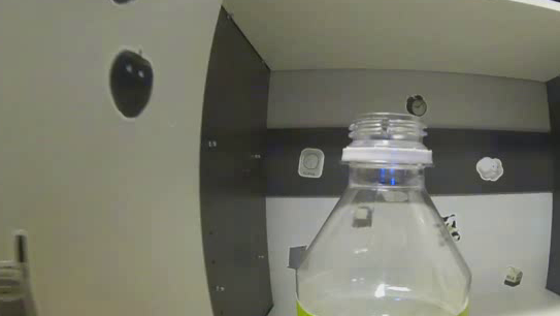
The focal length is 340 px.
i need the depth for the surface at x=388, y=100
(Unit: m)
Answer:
About 0.492 meters
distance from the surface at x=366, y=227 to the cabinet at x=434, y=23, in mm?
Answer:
About 340 millimeters
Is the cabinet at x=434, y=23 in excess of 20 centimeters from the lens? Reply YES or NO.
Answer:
YES
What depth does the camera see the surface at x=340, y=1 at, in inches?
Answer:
About 12.2 inches
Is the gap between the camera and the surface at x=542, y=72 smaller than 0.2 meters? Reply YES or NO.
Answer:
NO
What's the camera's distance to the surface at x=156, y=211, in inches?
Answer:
About 7.5 inches
